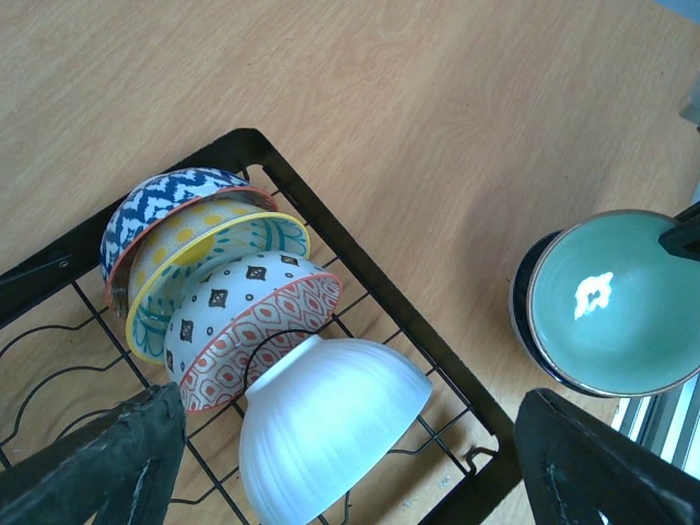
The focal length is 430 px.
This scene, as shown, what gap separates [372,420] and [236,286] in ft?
0.301

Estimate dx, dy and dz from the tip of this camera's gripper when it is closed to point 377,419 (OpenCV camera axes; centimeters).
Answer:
(1.4, 4.0, 10.1)

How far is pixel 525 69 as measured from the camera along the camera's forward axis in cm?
41.8

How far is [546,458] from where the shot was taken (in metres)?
0.080

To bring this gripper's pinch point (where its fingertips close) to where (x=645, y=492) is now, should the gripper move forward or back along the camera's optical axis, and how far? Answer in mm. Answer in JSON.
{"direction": "back", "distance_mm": 41}

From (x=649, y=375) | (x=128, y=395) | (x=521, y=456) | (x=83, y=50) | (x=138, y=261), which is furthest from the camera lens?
(x=83, y=50)

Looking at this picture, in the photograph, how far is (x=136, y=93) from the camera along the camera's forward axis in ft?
1.227

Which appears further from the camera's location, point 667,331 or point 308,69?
point 308,69

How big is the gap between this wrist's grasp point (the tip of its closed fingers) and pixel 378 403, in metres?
0.112

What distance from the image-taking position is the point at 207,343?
20.2cm

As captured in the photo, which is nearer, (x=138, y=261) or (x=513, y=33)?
(x=138, y=261)

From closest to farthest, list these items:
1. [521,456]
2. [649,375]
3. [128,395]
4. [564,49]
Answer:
[521,456]
[649,375]
[128,395]
[564,49]

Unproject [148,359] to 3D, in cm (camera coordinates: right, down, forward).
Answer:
(-11.7, 5.9, 25.1)

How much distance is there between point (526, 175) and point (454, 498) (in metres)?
0.271

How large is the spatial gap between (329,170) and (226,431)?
22.1cm

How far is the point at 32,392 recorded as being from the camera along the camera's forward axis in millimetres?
289

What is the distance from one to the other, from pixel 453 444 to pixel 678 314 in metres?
0.172

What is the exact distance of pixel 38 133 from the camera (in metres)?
0.355

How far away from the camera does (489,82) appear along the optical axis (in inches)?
16.13

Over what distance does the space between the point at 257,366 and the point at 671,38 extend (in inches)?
20.79

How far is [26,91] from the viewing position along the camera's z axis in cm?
36.6

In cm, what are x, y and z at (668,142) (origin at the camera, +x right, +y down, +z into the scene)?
(31.0, -11.2, 40.7)

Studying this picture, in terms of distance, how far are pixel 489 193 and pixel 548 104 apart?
119 mm

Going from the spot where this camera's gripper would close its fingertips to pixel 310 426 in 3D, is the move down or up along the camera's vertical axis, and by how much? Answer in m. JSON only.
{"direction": "down", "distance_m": 0.043}

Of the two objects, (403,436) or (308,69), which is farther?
(308,69)

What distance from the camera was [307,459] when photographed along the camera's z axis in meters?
0.191

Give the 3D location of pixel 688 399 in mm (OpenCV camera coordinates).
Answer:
(269, 111, 334)
